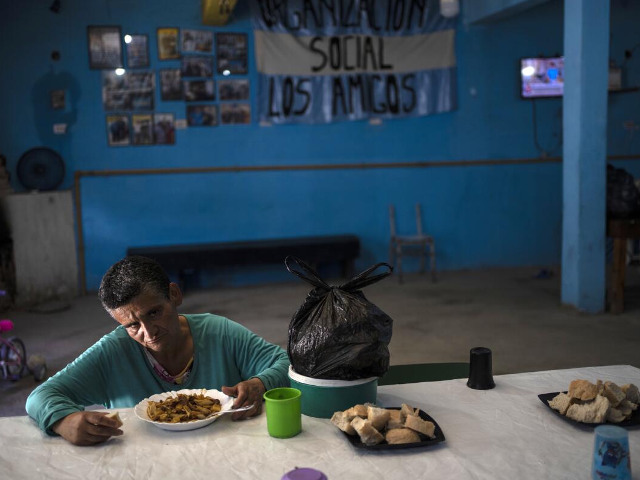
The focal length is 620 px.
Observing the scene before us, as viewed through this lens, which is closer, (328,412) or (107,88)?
(328,412)

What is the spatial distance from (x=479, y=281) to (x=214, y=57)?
3694 mm

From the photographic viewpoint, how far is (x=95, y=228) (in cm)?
646

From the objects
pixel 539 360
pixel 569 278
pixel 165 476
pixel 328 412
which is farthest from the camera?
pixel 569 278

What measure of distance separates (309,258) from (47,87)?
3.15 m

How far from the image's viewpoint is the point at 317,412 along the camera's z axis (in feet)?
5.16

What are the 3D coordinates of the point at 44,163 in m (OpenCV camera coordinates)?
(-2.76, -0.77, 6.22)

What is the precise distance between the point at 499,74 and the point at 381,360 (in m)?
6.33

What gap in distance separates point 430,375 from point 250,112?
5.10m

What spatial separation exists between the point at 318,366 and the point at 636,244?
6.74 metres

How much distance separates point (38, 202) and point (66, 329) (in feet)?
5.40

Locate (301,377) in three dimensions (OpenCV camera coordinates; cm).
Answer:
(-5, 35, 158)

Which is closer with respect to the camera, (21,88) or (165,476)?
(165,476)

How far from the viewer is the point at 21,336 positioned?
4.97 metres

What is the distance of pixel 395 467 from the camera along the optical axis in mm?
1321

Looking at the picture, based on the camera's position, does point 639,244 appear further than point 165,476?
Yes

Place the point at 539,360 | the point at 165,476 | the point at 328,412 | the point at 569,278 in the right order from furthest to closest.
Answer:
the point at 569,278
the point at 539,360
the point at 328,412
the point at 165,476

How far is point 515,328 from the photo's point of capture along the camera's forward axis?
190 inches

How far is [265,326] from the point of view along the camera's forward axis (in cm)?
505

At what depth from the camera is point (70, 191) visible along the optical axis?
6.36 metres

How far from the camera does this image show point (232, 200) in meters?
6.77

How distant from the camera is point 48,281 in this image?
20.6 feet

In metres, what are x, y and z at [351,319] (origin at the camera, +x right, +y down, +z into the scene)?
(0.08, 0.20, 1.53)
